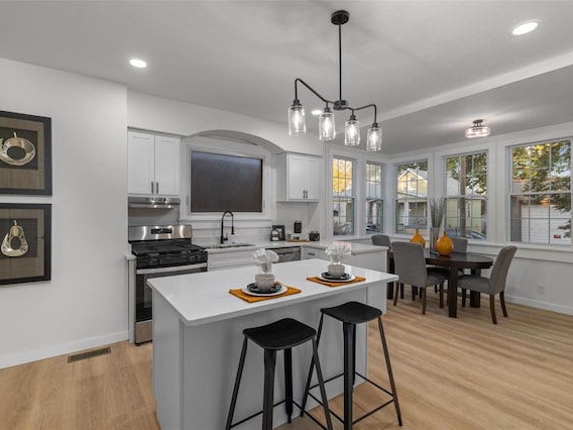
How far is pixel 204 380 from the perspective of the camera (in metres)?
1.61

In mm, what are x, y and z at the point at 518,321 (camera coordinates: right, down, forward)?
(2827, 1303, 3778)

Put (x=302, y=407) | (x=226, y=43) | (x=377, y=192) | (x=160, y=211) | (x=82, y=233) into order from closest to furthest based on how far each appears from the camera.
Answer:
(x=302, y=407) → (x=226, y=43) → (x=82, y=233) → (x=160, y=211) → (x=377, y=192)

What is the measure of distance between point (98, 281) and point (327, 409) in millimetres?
2519

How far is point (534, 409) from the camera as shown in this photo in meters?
2.12

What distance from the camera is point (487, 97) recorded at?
3.16 m

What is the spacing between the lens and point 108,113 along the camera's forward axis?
9.80ft

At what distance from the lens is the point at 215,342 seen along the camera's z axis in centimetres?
165

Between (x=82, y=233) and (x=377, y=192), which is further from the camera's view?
(x=377, y=192)

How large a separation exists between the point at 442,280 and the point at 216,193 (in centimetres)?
335

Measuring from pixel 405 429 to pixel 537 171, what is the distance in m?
4.28

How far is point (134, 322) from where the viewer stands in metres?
3.00

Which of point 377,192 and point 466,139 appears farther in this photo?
point 377,192

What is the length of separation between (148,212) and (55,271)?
114cm

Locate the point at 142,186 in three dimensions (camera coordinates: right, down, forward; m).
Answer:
(-1.61, -0.32, 3.33)

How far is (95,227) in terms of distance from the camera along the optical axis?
293cm

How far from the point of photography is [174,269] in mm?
3159

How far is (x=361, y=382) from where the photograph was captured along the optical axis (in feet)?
7.89

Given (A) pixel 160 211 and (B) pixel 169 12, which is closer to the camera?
(B) pixel 169 12

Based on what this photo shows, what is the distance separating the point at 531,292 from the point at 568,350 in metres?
1.55

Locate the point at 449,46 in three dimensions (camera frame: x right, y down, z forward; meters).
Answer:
(1.28, -1.32, 2.41)

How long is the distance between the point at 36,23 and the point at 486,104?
4158 millimetres

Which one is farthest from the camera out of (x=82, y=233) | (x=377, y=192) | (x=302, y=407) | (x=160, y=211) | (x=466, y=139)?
(x=377, y=192)
